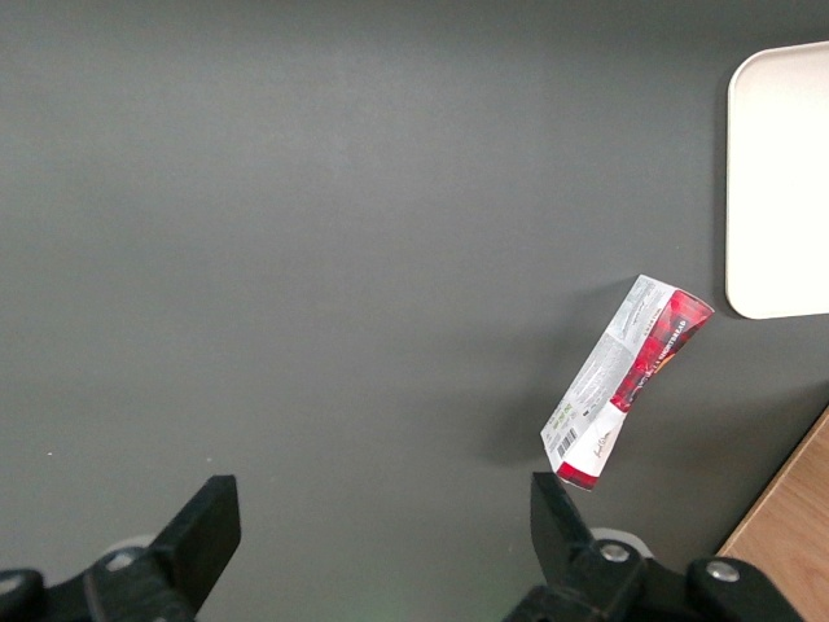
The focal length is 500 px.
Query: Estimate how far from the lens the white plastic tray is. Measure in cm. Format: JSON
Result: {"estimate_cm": 51.5}
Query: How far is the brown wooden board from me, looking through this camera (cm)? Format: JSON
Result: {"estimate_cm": 52.4}
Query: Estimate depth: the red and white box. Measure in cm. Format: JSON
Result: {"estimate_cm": 45.8}
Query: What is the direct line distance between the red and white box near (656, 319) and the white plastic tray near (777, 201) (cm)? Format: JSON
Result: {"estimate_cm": 20.4}
